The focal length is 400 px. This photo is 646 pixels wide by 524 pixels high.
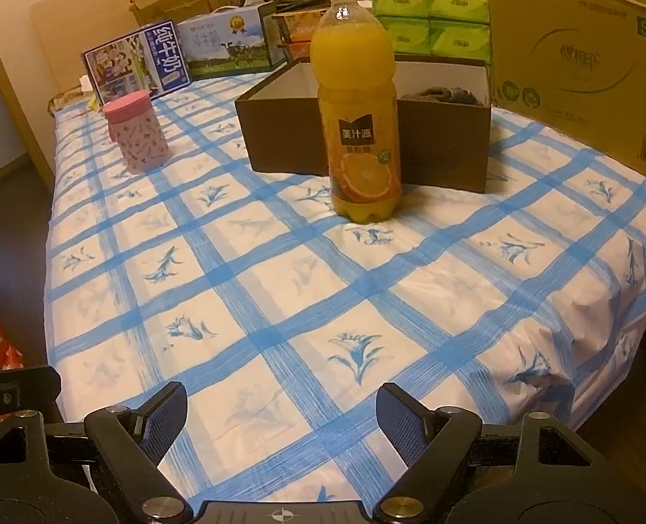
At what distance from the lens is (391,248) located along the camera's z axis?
440 millimetres

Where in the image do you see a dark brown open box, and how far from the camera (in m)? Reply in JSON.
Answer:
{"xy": [278, 133], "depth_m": 0.550}

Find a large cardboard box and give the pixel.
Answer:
(600, 41)

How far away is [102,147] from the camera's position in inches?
32.94

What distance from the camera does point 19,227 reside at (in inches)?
69.45

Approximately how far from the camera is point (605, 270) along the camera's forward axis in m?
0.369

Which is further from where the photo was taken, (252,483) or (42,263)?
(42,263)

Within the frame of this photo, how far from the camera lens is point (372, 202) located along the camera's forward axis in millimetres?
468

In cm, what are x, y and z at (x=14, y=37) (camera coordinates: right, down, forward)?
(-136.7, -108.7, 125.4)

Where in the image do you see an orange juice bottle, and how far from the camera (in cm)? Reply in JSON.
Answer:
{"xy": [357, 106], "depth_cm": 39.8}

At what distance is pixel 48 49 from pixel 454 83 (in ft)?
5.737

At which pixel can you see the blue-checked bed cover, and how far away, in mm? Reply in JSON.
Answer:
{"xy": [283, 308], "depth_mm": 391}

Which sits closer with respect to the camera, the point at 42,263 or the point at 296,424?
the point at 296,424

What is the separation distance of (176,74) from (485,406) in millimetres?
1197

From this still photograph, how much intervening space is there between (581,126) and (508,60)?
18.4 cm

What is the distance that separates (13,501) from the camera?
0.042 meters

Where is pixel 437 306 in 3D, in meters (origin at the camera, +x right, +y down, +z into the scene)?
(0.106, 0.040, 0.367)

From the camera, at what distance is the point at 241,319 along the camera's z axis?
0.386 meters

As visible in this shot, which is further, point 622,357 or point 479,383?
point 622,357

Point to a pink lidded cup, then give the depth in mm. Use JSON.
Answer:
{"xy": [138, 136], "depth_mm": 644}

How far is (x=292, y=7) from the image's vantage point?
1433 mm

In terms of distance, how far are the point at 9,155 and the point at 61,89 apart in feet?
4.517
